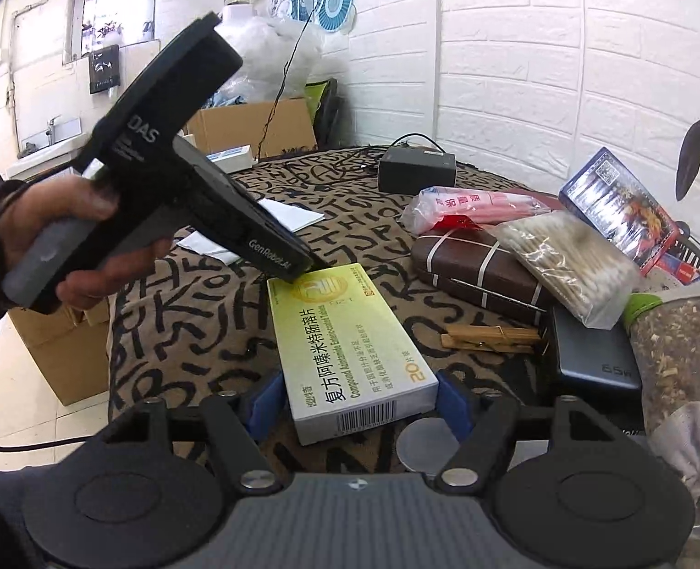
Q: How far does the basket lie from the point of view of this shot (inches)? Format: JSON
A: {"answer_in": null}
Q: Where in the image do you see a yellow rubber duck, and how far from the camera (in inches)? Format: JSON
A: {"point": null, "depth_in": null}
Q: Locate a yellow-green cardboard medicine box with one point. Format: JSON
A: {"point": [341, 348]}
